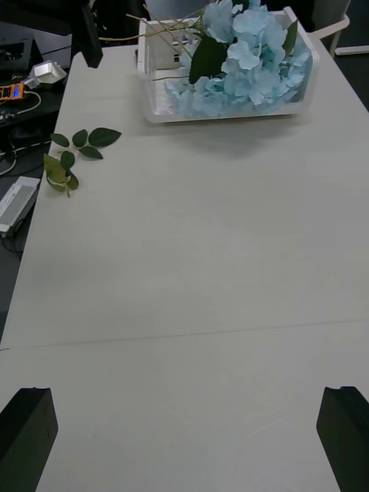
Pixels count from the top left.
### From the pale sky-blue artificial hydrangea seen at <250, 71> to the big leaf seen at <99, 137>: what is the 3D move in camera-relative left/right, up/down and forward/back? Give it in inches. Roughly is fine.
12 inches left / 4 inches down / 4 inches forward

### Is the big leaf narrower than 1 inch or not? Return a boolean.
false

